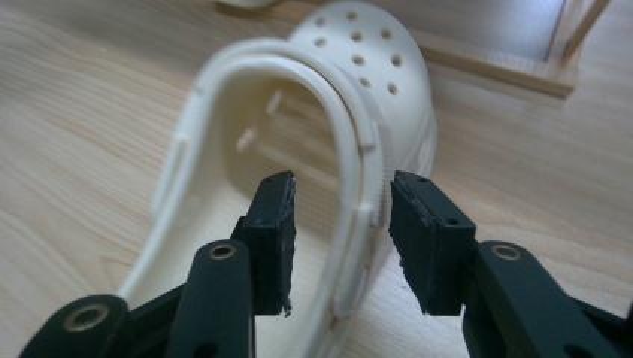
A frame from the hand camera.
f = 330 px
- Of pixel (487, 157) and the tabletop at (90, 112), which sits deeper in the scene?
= tabletop at (90, 112)
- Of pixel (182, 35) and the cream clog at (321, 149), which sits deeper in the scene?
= pixel (182, 35)
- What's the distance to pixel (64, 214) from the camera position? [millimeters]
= 207
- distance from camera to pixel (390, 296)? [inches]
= 6.6
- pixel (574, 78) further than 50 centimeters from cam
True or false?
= False
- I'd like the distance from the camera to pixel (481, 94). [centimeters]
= 23.6
